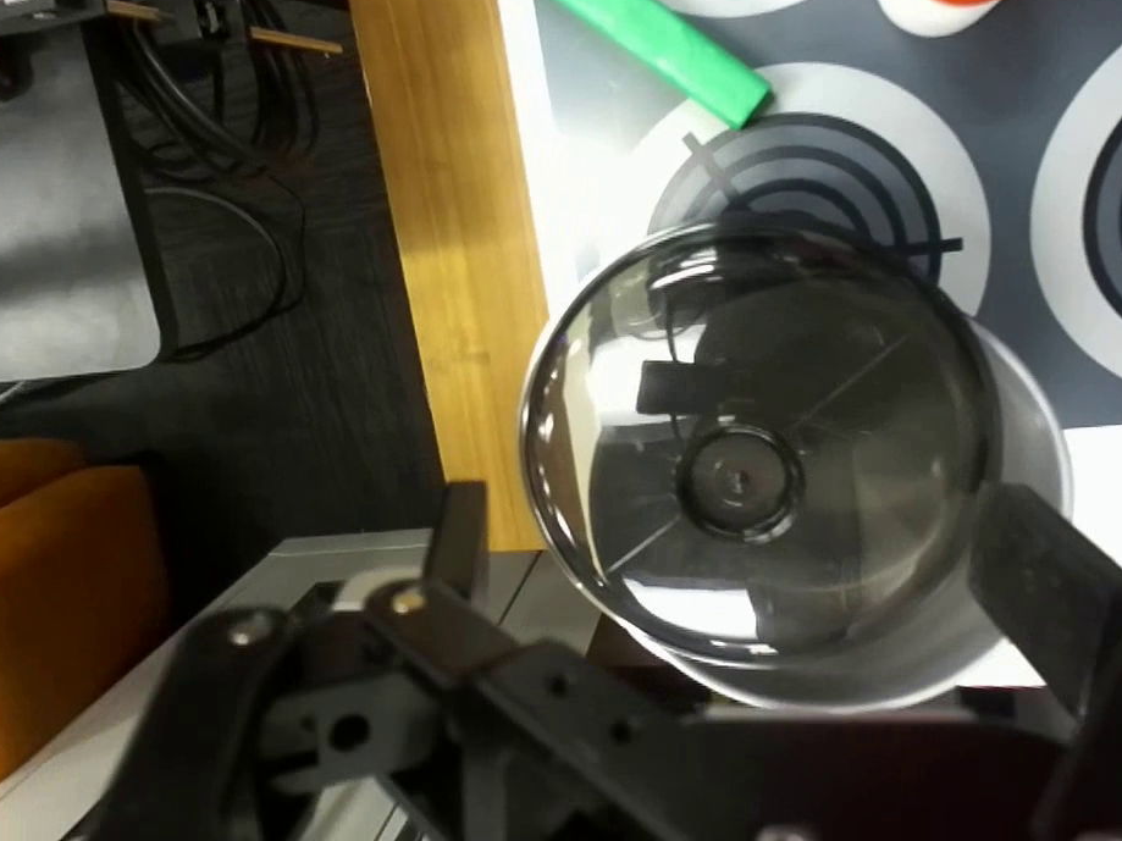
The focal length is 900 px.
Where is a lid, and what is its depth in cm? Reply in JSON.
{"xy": [761, 411], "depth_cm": 20.7}
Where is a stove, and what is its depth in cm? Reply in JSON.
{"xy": [1087, 153], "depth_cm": 24.9}
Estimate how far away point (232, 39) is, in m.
0.472
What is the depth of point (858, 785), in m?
0.085
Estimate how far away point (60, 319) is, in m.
0.461
